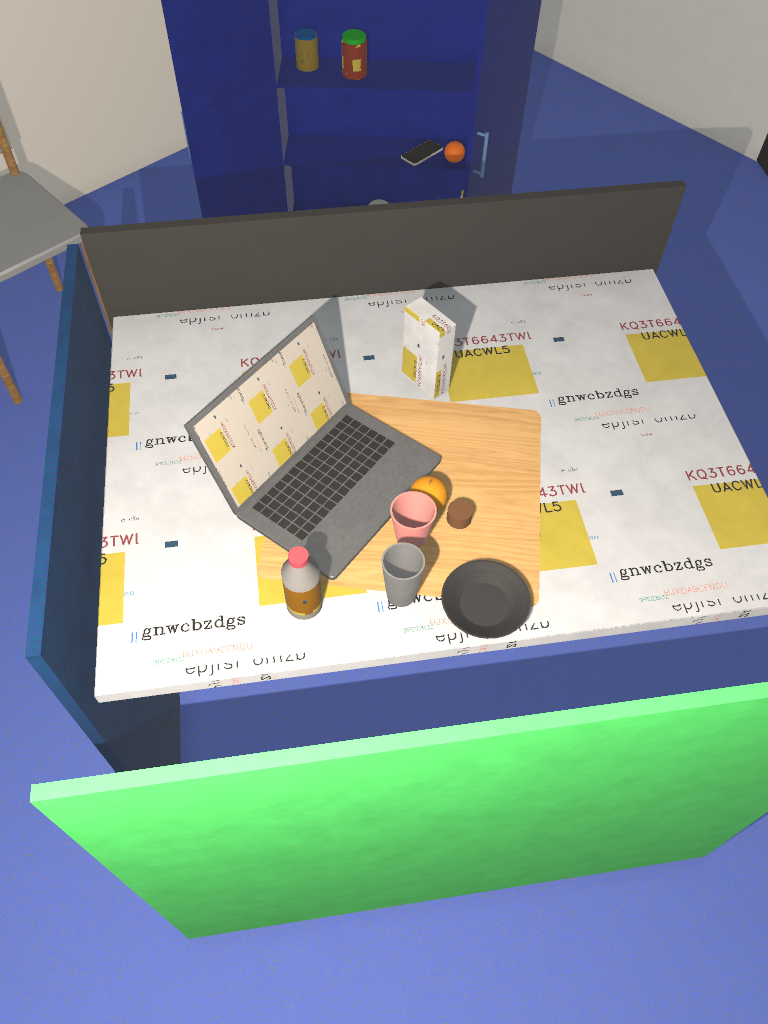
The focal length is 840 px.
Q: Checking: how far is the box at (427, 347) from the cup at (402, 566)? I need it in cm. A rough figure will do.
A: About 43 cm.
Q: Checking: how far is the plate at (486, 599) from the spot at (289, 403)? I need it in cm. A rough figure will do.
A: About 48 cm.
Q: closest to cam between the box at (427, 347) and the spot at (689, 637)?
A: The box at (427, 347).
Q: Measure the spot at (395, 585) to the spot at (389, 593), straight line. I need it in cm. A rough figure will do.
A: About 5 cm.
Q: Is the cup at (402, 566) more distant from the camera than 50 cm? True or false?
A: True.
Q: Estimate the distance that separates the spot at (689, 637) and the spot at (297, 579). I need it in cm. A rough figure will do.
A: About 141 cm.
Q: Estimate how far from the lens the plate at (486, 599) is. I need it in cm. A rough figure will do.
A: About 135 cm.
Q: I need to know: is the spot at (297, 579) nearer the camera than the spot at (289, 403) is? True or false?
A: True.
